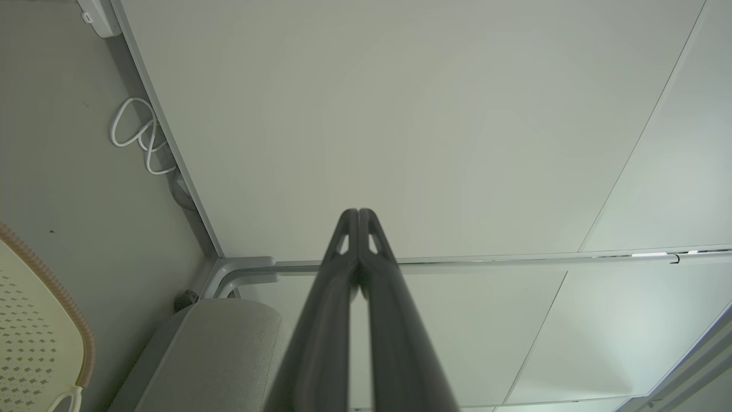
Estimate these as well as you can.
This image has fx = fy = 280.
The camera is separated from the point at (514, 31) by 56.5 centimeters.
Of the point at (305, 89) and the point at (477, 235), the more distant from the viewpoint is the point at (477, 235).
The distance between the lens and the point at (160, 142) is 73.3 centimeters.
